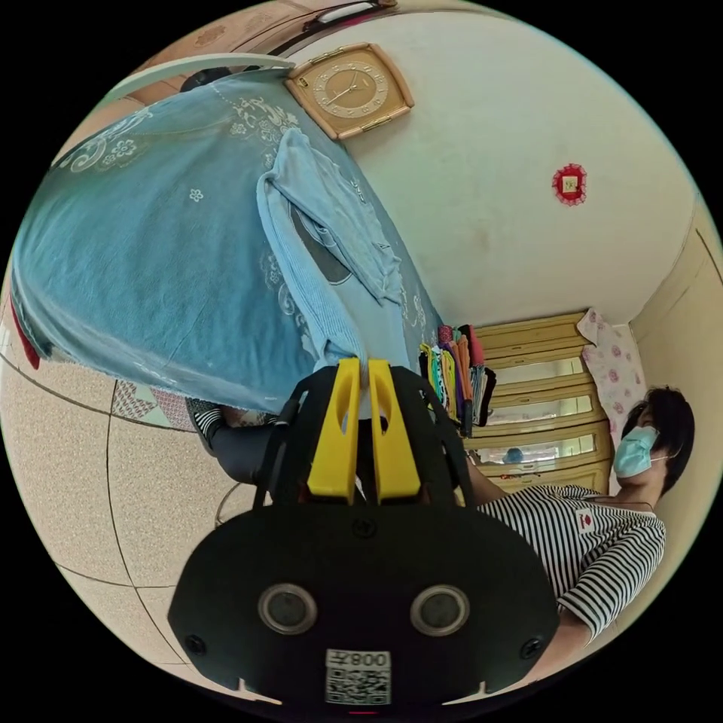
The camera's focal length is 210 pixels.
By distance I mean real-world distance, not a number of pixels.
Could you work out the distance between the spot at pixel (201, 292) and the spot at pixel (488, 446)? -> 231.2 cm.
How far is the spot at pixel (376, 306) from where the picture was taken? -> 68.1 cm.
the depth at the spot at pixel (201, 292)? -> 20.9 cm.
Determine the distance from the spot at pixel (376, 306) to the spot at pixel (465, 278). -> 121.2 cm.
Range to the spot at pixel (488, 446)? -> 179.6 cm.
